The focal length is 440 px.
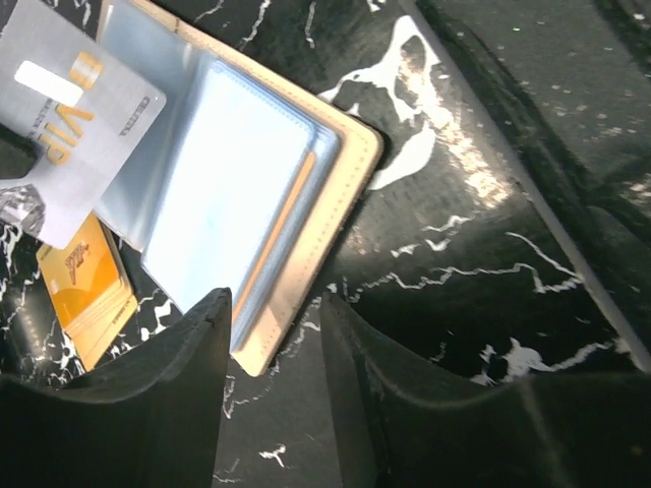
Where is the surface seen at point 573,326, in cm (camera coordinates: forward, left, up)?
(11.4, -6.1, -2.0)

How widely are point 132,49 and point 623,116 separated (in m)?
0.174

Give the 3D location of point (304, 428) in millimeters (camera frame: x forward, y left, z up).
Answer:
(168, 8, -71)

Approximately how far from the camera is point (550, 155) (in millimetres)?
122

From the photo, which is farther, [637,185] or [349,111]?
[349,111]

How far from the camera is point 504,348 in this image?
0.406 ft

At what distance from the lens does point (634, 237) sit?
0.114 m

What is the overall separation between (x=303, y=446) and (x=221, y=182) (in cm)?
10.6

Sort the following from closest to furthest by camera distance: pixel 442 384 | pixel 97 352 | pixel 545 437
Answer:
pixel 545 437
pixel 442 384
pixel 97 352

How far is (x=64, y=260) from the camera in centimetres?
24.7

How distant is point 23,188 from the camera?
162 mm

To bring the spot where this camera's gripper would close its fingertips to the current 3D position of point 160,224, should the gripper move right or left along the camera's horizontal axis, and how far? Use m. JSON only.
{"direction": "left", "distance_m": 0.053}

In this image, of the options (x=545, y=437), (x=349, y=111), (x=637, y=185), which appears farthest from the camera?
(x=349, y=111)

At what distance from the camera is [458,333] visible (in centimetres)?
13.0

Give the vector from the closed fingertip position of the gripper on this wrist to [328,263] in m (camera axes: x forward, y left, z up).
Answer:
(0.003, -0.018, 0.012)

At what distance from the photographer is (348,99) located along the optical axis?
0.139 m

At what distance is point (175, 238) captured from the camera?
0.178 meters

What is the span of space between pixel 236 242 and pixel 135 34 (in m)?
0.101

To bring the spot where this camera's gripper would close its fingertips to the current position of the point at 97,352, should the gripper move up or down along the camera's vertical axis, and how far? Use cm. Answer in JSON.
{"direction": "down", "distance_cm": 4.6}

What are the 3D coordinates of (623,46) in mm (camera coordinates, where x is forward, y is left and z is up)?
(111, -70, 47)

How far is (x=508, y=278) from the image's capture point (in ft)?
0.397

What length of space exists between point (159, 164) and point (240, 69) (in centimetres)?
5.5

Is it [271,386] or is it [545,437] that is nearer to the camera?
[545,437]

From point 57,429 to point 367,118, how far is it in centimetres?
11.8

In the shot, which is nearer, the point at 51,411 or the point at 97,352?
the point at 51,411

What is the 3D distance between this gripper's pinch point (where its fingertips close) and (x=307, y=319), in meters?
0.018

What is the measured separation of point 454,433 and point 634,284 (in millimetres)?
94
